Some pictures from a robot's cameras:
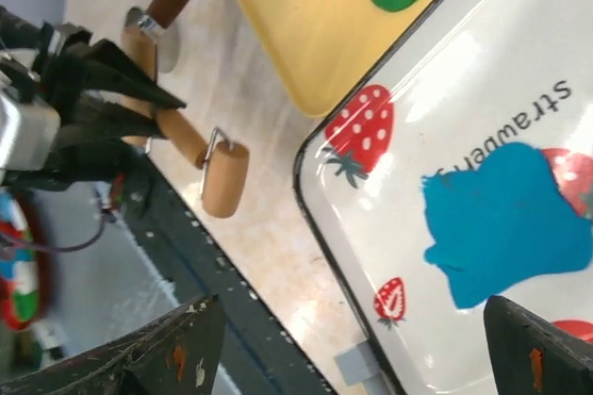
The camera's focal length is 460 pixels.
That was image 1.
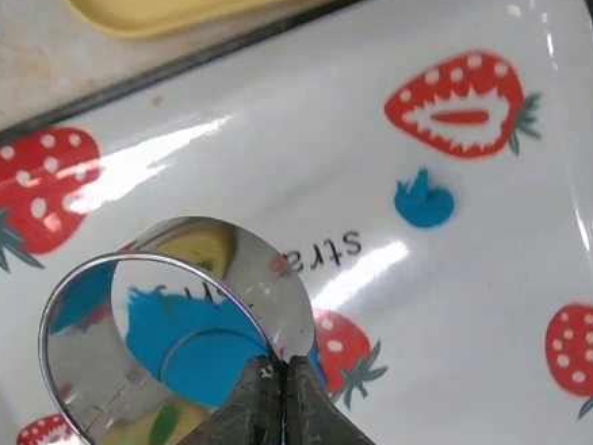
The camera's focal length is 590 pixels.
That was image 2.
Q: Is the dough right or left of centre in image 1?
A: Right.
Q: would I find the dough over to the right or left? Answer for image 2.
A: Left.
